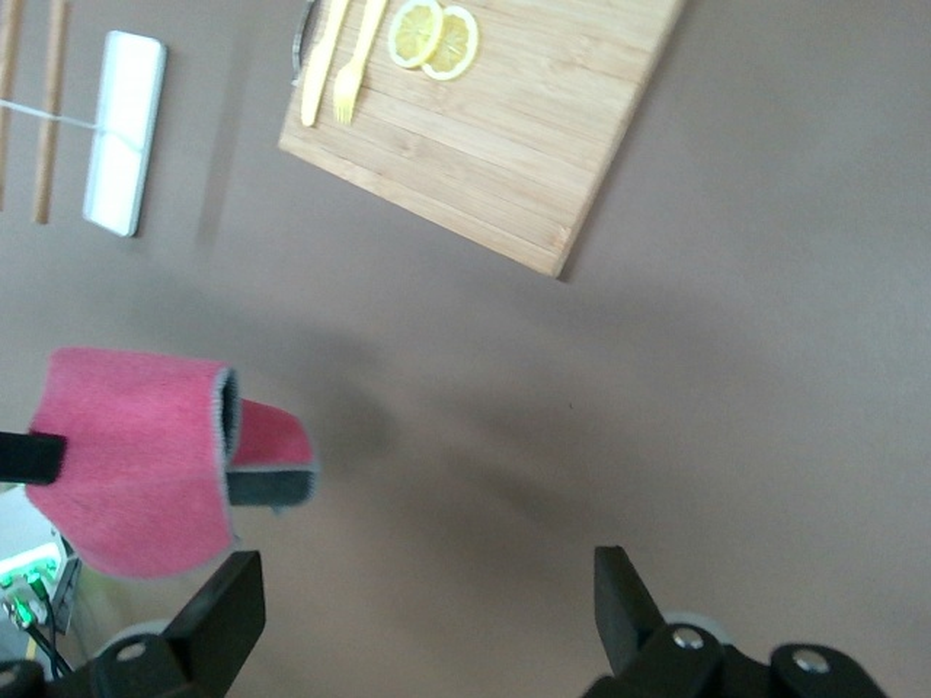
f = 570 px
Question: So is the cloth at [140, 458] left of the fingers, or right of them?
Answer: left

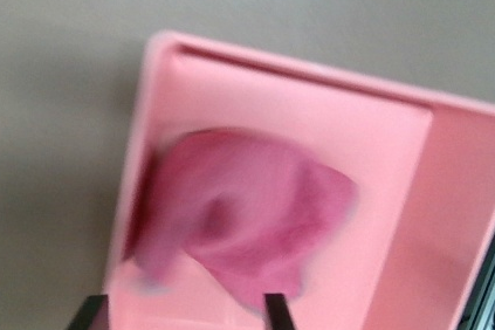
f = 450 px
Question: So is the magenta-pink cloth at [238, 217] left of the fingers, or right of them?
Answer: right

